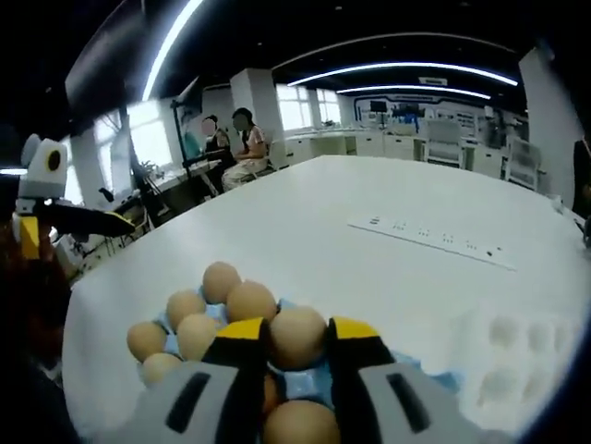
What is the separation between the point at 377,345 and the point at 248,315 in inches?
3.66

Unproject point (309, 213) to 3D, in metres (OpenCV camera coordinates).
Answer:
(0.022, -0.029, 0.363)

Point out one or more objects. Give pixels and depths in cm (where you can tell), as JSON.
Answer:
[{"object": "power strip", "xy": [431, 241], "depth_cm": 22.7}, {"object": "blue egg tray", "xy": [434, 377]}, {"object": "white tray", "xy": [503, 347]}]

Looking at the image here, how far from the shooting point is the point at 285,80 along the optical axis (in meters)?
4.24

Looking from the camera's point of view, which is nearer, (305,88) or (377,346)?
(377,346)

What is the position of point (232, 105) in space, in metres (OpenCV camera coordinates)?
(-1.652, -3.071, 3.936)

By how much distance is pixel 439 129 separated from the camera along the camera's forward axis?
148.5 centimetres

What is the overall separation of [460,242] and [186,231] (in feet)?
1.70

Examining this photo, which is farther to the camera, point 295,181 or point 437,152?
point 437,152

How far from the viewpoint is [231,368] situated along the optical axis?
2.06 inches

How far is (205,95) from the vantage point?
342.2 cm

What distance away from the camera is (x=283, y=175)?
66.8 centimetres

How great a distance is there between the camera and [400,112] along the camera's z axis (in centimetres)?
392.9

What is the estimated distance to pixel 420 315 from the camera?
0.14 metres

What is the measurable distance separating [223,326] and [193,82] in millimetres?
1775

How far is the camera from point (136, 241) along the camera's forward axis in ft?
1.26

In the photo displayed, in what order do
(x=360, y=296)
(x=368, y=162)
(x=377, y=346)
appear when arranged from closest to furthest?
1. (x=377, y=346)
2. (x=360, y=296)
3. (x=368, y=162)

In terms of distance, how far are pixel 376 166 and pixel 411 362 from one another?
66.1cm
